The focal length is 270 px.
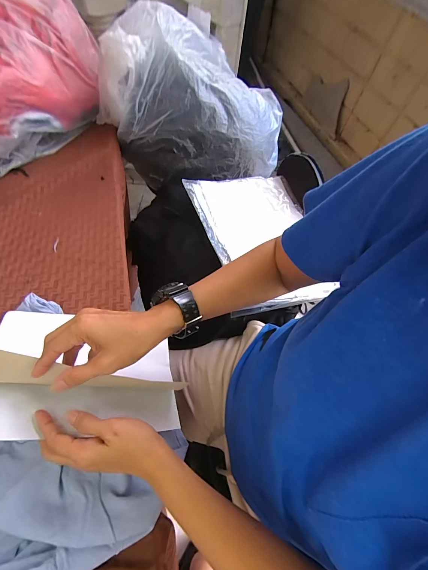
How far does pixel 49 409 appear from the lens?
0.316 m

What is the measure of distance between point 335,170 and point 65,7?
1545 mm

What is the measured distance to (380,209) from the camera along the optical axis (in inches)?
8.27

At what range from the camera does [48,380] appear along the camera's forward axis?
0.313 m

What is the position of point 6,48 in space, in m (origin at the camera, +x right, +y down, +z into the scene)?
(-0.378, -0.425, 0.482)

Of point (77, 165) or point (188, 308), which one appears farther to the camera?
point (77, 165)

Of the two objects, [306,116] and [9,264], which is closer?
[9,264]

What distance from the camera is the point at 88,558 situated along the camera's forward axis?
280mm

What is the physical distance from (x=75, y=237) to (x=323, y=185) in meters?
0.468

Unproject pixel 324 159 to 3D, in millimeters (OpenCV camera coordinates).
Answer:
(675, -770, 1754)

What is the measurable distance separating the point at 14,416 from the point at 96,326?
0.511 feet

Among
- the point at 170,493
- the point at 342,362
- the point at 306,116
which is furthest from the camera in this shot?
the point at 306,116

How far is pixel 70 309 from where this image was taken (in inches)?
18.13

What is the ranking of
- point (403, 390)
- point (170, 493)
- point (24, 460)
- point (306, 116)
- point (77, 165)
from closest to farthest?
point (403, 390) < point (170, 493) < point (24, 460) < point (77, 165) < point (306, 116)

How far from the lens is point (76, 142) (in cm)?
65.2

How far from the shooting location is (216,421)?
0.460m

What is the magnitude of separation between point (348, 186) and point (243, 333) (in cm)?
35.9

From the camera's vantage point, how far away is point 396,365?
207mm

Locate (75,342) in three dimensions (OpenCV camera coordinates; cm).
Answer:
(-15.0, 6.3, 27.7)

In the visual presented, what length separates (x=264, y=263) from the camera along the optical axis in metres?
0.371

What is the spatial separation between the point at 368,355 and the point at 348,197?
13.5 cm

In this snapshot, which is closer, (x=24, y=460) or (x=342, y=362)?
(x=342, y=362)

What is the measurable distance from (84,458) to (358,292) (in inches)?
12.15
